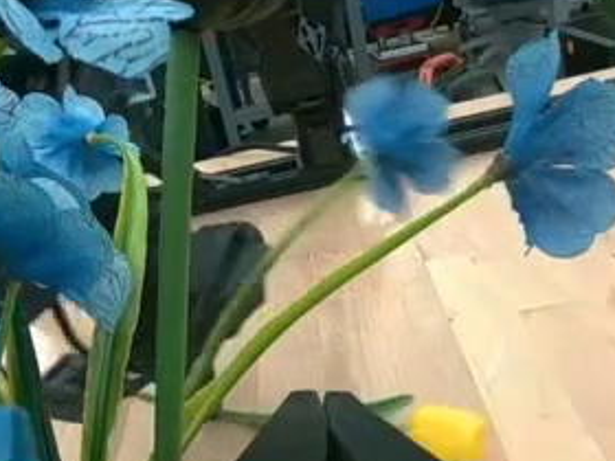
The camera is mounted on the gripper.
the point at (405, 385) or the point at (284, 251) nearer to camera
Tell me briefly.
The point at (405, 385), I think.
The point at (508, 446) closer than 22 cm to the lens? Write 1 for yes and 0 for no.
0
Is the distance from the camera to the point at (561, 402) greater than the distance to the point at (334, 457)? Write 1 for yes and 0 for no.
1
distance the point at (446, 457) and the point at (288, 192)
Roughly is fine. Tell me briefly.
About 46 cm, straight-line.
